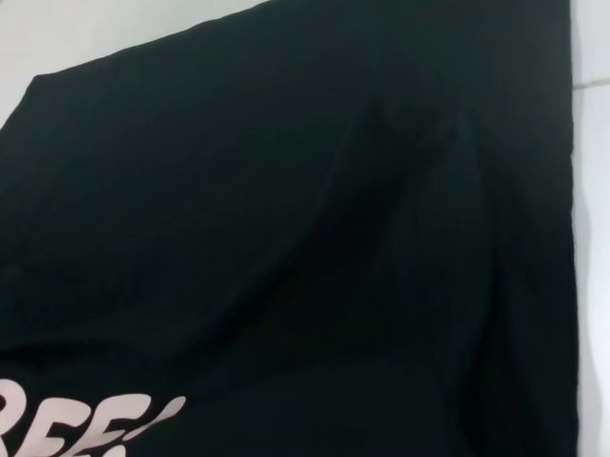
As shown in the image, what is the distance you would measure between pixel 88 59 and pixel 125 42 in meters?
0.05

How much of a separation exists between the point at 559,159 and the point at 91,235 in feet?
0.99

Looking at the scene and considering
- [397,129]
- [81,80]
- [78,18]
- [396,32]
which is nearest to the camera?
[397,129]

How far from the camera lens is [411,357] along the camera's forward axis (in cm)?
25.1

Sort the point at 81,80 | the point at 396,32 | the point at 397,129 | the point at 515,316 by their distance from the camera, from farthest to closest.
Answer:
the point at 81,80 → the point at 396,32 → the point at 397,129 → the point at 515,316

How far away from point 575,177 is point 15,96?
0.59 m

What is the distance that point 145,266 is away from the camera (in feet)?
1.19

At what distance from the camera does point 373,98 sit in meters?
0.37

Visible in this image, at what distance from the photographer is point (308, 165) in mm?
357

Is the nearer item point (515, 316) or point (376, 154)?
point (515, 316)

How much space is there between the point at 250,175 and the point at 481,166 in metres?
0.15

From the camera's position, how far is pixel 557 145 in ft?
0.94

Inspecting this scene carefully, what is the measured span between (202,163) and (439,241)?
19.3cm

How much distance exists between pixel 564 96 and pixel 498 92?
3.6 cm

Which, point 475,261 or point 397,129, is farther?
point 397,129

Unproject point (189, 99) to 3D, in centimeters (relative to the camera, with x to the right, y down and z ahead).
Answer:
(-9.7, -10.5, 46.2)

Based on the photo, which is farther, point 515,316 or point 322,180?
point 322,180

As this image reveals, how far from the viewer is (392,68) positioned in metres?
0.38

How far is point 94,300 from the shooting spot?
0.36m

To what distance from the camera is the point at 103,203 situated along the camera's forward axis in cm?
42.7

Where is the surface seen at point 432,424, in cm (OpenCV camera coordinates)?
(4.7, 7.6, 22.8)

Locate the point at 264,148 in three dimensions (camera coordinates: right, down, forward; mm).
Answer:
(-31, -55, 387)

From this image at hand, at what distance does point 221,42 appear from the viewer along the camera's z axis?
493mm
